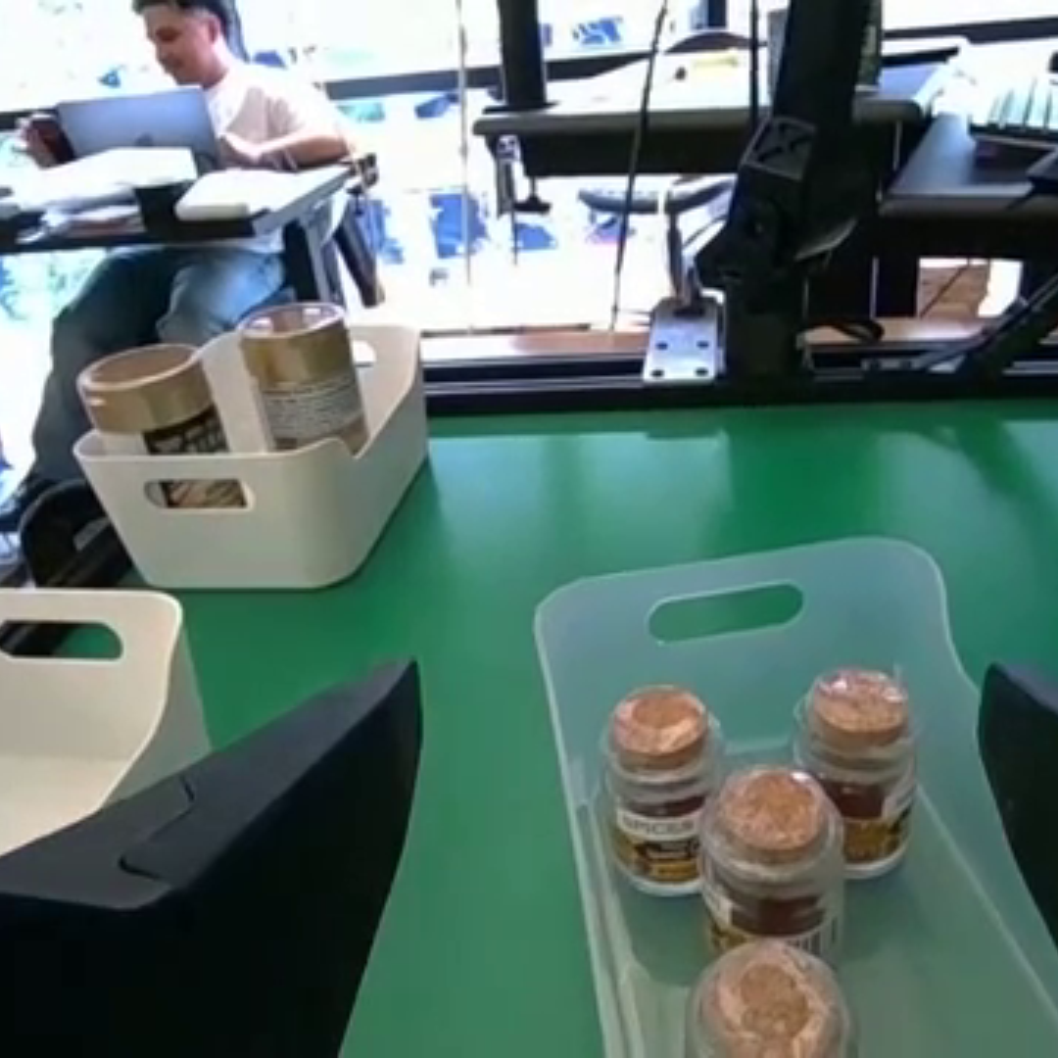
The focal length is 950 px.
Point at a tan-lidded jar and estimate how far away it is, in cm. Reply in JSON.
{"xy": [659, 733], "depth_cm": 28.6}
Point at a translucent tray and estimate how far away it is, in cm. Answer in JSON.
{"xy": [953, 974], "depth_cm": 28.4}
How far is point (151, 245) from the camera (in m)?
1.926
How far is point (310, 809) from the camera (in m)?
0.077
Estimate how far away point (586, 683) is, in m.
0.324
